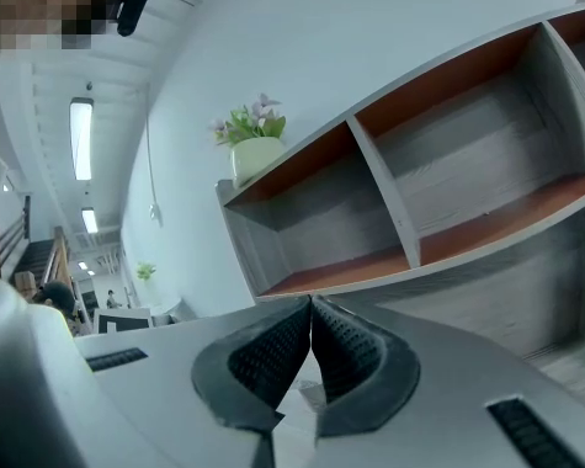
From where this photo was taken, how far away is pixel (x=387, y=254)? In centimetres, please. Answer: Pixel (x=387, y=254) sits about 29.4 cm away.
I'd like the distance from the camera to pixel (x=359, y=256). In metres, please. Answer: 0.366 m.
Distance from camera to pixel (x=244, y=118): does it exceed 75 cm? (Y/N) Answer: N
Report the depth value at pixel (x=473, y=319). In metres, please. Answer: About 0.247 m from the camera.
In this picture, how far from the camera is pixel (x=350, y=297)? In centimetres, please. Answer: Somewhere near 39.7 cm.
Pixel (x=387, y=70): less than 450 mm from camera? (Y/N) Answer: Y
